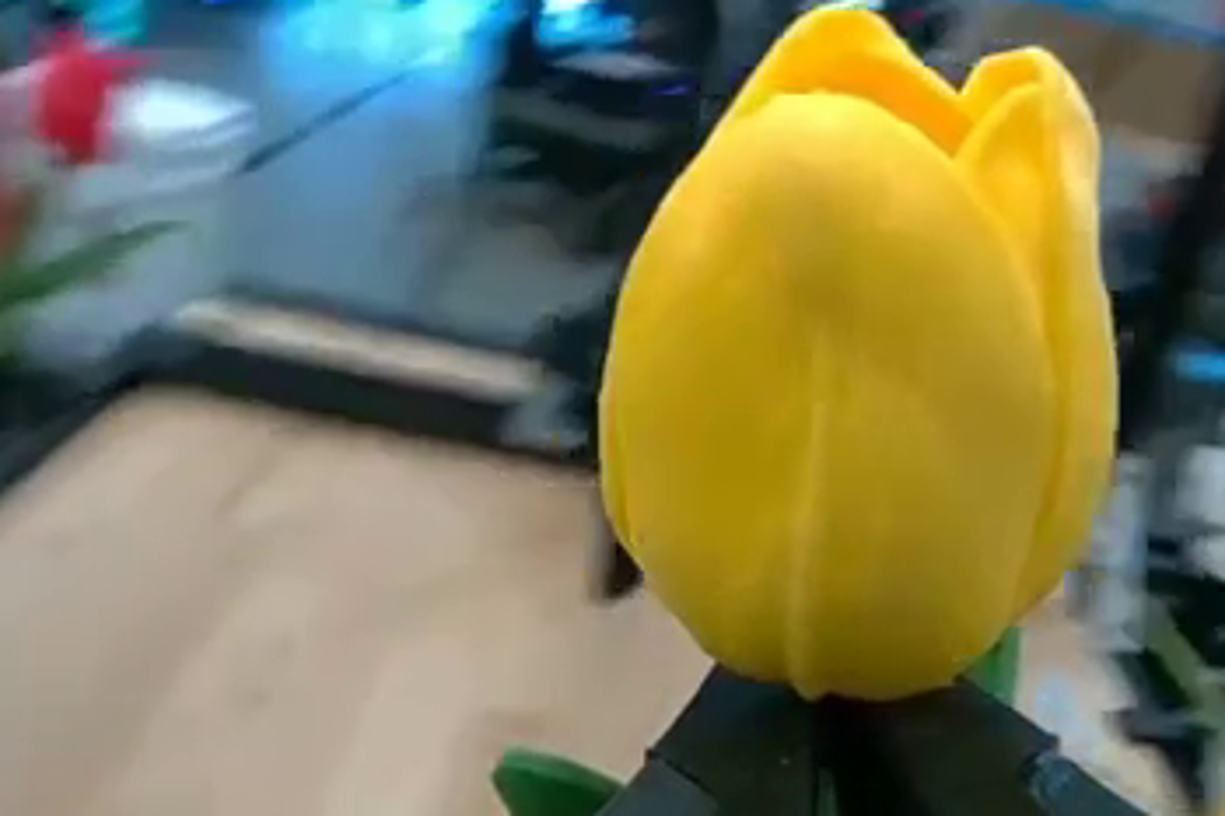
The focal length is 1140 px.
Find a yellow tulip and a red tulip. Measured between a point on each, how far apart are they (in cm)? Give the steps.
Yellow tulip: pixel (859, 400), depth ≈ 8.4 cm
Red tulip: pixel (82, 71), depth ≈ 40.7 cm
Offset in the image plane ≈ 27.8 cm
Depth offset = 40.7 − 8.4 = 32.3 cm
Total distance = √(offset in the image plane² + depth offset²) = √(27.8² + 32.3²) = 42.6 cm
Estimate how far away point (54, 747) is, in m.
0.523
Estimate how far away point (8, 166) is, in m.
0.397
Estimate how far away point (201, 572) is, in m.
0.659
